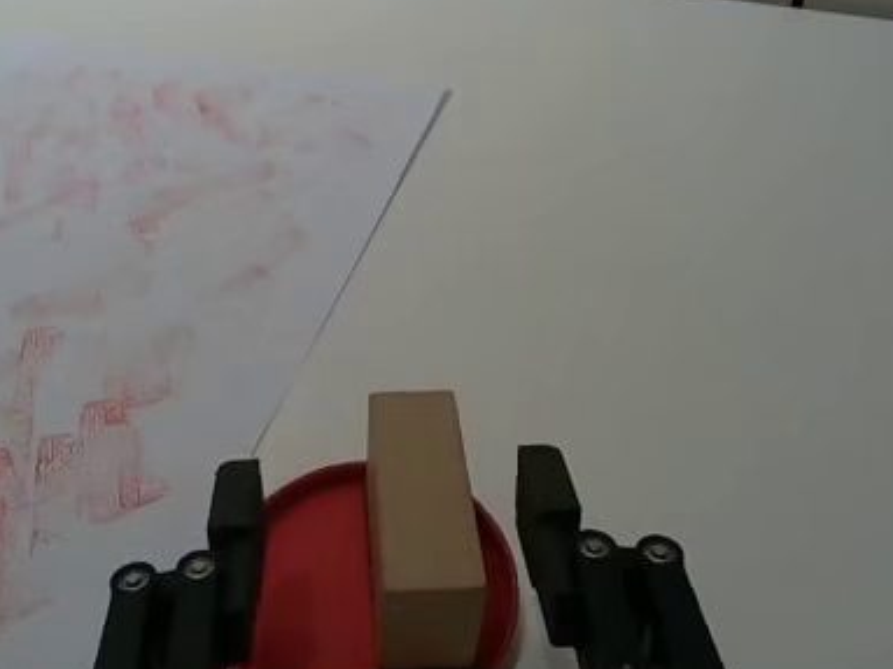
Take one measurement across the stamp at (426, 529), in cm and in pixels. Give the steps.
Real span ≈ 1.8 cm
Endpoints: (372, 534), (476, 525)
Span in pixels = √((476 - 372)² + (534 - 525)²) = 104 px
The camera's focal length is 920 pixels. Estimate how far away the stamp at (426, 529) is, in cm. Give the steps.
Depth = focal length × real span / span in pixels = 920 × 1.8 / 104 = 15.9 cm
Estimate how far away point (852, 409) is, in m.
0.235
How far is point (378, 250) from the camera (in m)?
0.290
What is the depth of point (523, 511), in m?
0.162
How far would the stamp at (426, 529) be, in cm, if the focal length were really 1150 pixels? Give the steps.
Depth = focal length × real span / span in pixels = 1150 × 1.8 / 104 = 19.9 cm
